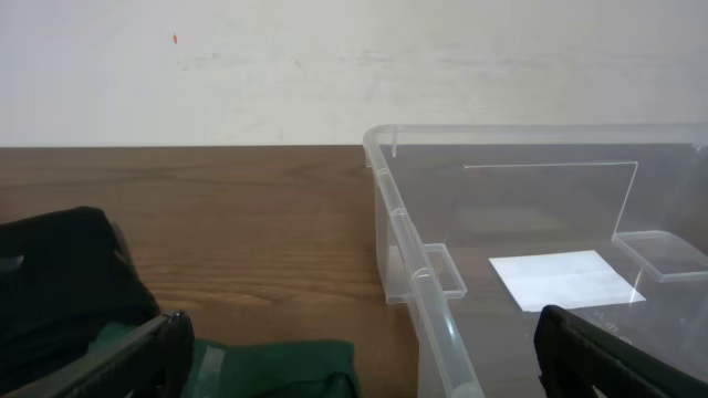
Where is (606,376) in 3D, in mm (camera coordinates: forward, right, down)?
(69, 48, 34)

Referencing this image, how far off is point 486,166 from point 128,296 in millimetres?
332

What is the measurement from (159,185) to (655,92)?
2.803 feet

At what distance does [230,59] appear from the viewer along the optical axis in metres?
0.537

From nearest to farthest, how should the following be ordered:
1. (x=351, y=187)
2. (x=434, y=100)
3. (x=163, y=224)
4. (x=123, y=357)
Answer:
(x=123, y=357)
(x=163, y=224)
(x=351, y=187)
(x=434, y=100)

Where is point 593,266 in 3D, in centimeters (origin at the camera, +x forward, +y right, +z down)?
(36.8, 24.4, 6.9)

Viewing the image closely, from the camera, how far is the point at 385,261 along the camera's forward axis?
0.323 m

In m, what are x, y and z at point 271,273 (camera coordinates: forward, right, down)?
(0.350, -0.084, 0.072)

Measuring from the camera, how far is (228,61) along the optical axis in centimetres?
53.9

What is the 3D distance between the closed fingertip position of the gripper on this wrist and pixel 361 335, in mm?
212

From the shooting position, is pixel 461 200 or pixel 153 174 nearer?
pixel 461 200

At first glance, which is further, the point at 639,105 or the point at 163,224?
the point at 639,105

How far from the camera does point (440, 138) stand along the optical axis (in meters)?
0.333

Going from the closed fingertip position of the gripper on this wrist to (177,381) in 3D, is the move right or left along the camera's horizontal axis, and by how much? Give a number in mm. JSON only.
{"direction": "left", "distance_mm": 44}

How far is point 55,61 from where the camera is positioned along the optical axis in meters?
0.520

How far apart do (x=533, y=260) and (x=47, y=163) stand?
68.4cm

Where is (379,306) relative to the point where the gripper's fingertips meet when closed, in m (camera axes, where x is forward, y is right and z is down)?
(0.225, 0.021, 0.062)

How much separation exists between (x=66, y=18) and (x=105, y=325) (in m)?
0.480

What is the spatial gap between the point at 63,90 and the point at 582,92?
0.852 meters

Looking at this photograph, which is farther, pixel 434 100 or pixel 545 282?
pixel 434 100

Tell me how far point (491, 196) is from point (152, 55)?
1.688 ft

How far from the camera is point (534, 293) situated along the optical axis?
334 millimetres

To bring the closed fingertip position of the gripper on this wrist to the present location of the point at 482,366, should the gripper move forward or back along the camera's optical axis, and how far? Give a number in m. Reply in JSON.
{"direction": "forward", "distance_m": 0.175}

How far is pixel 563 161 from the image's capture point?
14.34 inches

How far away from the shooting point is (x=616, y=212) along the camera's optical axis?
1.337 feet

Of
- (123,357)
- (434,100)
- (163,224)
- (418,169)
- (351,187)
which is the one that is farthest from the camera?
(434,100)

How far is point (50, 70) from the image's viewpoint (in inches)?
20.62
